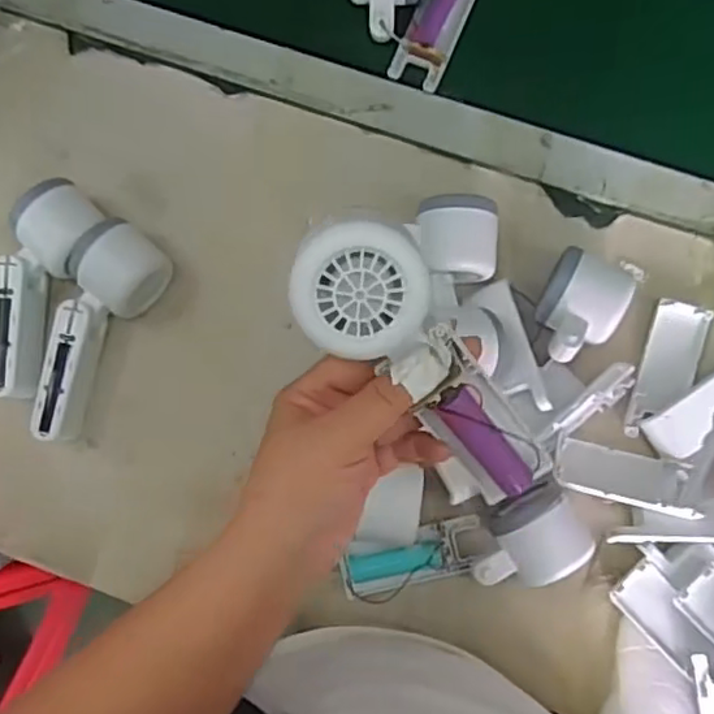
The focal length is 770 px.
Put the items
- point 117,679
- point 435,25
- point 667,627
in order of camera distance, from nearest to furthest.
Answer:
point 117,679 < point 667,627 < point 435,25

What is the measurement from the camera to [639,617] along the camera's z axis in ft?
1.75

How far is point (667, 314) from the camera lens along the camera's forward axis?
567 millimetres

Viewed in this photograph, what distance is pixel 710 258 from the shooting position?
1.884ft

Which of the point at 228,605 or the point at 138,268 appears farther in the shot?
the point at 138,268

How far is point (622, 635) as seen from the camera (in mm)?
541

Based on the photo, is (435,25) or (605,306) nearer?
(605,306)

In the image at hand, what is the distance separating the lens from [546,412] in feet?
1.76

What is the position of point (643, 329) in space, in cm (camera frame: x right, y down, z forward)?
(21.1, -2.0, 57.1)

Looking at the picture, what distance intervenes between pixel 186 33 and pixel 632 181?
36.7cm

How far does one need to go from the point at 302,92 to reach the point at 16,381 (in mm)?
309

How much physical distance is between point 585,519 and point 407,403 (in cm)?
29.1

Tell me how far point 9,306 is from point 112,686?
1.110 feet

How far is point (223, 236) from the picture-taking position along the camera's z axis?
23.90 inches

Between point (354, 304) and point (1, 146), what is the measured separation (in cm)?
43.0

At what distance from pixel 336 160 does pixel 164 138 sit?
13.5 centimetres

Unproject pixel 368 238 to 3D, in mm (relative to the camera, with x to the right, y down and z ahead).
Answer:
(5, -47, 306)

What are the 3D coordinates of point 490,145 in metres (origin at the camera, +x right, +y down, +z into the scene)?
(0.102, -0.162, 0.595)

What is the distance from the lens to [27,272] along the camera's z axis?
22.21 inches

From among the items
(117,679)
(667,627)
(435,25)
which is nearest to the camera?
(117,679)

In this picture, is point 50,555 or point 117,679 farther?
point 50,555

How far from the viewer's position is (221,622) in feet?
1.03

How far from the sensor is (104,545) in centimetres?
58.1
